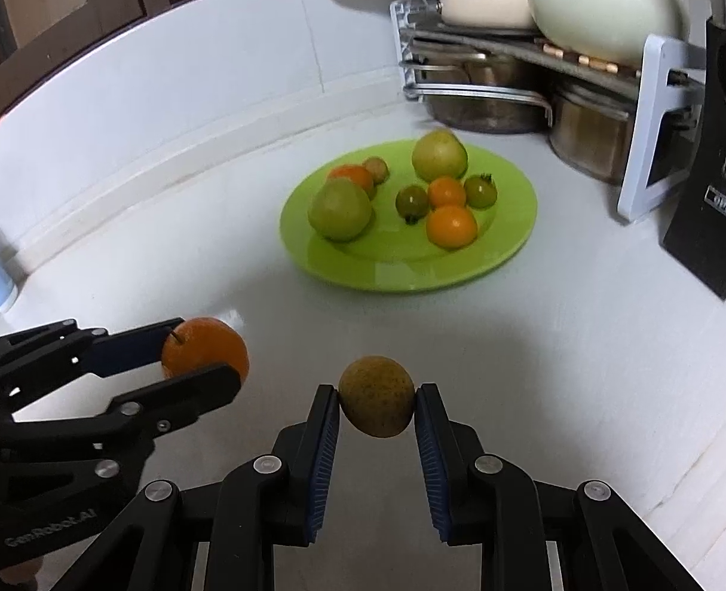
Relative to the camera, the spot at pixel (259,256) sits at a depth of 31.6 cm.
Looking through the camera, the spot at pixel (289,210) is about 32.3 cm away.
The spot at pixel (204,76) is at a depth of 40.9 cm.
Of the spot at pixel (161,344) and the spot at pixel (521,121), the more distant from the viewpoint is the spot at pixel (521,121).
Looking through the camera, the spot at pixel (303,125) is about 50.1 cm away.
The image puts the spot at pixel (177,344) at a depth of 13.9 cm.
